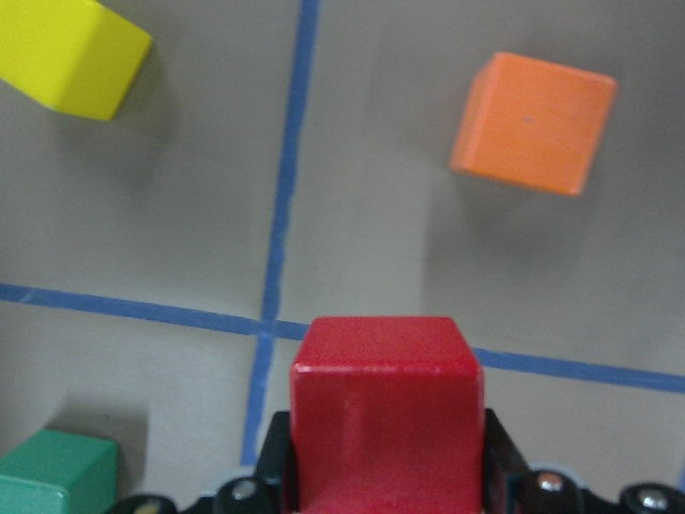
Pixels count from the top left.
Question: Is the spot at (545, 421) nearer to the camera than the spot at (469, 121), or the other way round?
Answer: the spot at (469, 121)

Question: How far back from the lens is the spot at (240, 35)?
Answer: 0.251 metres

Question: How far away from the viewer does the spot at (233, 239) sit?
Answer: 0.268 metres

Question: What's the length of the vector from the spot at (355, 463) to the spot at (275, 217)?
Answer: 0.159 metres

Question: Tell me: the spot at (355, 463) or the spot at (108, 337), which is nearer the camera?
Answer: the spot at (355, 463)

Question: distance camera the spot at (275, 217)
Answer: 0.265 metres

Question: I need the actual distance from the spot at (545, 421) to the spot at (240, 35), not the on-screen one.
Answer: 0.260 metres

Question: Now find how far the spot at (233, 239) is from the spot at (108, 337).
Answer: 0.094 metres

